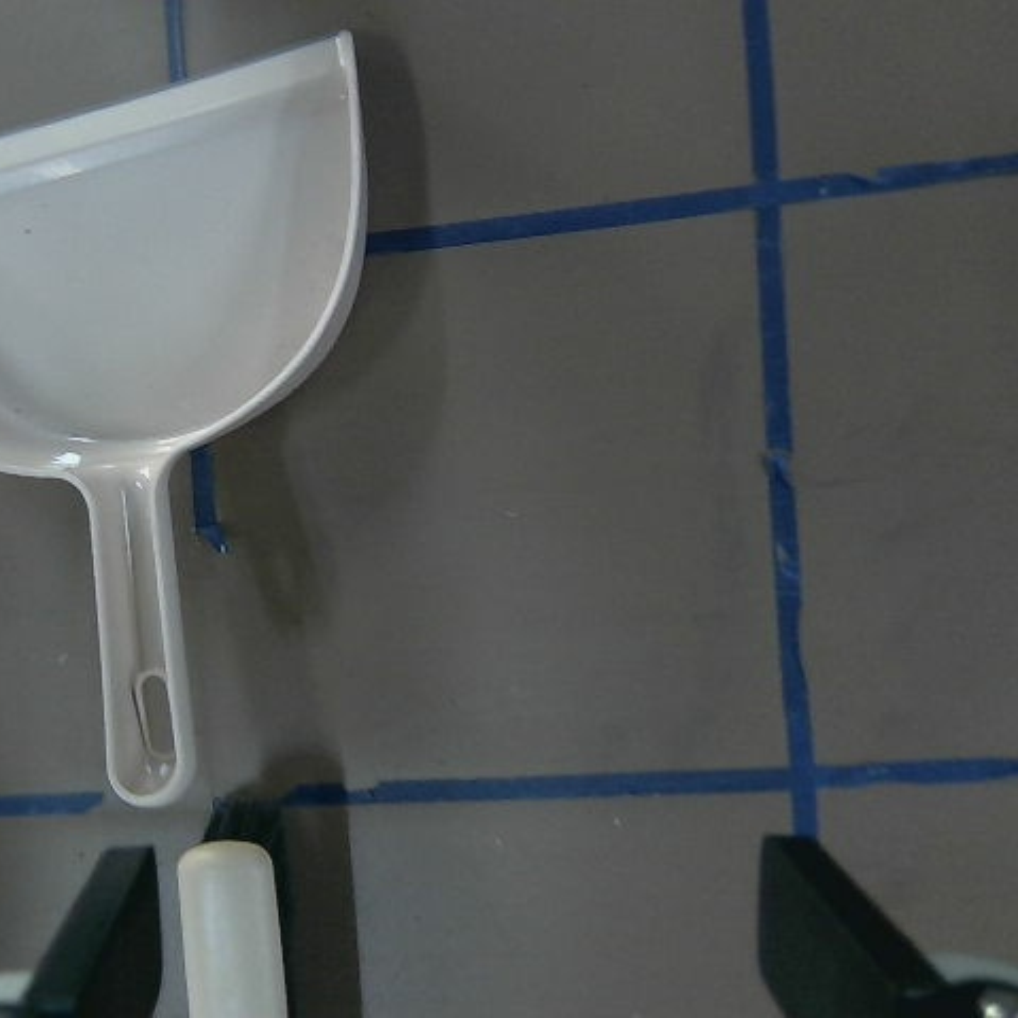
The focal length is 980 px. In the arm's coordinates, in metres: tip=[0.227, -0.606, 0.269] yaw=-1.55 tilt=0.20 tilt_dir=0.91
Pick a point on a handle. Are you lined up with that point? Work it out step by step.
Handle: at (149, 730)
Going straight down, the gripper lands at: (504, 660)
Error right in the image: about -0.146 m
Error up in the image: about -0.025 m
Image right, in the arm's axes = (cos(yaw), sin(yaw)) = (cos(-1.55), sin(-1.55)) = (0.021, -1.000)
Image up, in the arm's axes = (-sin(yaw), cos(yaw)) = (1.000, 0.021)
Move = error right * image right + error up * image up = -0.146 * (0.021, -1.000) + (-0.025) * (1.000, 0.021) = (-0.028, 0.145) m
Goal = tip + move = (0.227, -0.606) + (-0.028, 0.145) = (0.199, -0.461) m
Distance to move = sqrt((-0.028)^2 + 0.145^2) = 0.148 m
Lined up (within 0.02 m)? 0.148 >= 0.02, so no
